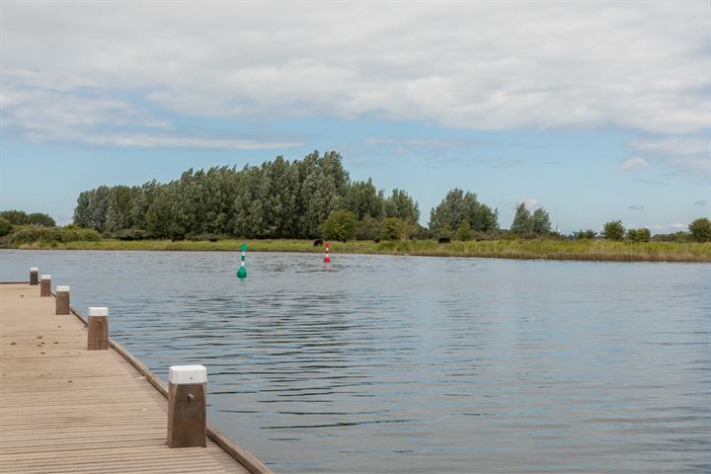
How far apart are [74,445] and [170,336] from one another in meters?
14.0

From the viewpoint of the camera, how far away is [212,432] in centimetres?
902

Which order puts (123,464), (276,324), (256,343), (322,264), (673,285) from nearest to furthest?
(123,464) → (256,343) → (276,324) → (673,285) → (322,264)

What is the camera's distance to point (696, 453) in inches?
419

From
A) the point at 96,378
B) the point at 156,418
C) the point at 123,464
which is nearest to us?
the point at 123,464

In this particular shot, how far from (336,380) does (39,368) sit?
549cm

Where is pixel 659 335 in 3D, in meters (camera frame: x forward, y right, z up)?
(23.72, 9.00, -2.91)

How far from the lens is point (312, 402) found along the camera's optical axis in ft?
44.6

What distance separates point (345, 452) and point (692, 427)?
5.55 metres

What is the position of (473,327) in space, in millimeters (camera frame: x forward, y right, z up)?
(25516, 3764, -2882)

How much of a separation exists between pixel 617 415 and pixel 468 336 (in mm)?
10264

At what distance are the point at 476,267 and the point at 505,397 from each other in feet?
182

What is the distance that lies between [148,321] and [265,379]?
11.9m

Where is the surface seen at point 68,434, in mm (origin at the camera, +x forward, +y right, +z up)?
(9273, -3326, -2284)

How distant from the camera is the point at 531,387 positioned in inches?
597

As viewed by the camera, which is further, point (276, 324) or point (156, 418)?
point (276, 324)

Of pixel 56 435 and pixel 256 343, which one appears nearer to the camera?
pixel 56 435

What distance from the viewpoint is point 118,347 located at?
16.8 meters

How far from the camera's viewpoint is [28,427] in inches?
379

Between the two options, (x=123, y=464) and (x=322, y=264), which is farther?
(x=322, y=264)

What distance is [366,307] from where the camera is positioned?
3198 centimetres

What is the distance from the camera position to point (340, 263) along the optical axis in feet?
256

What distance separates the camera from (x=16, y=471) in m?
7.64
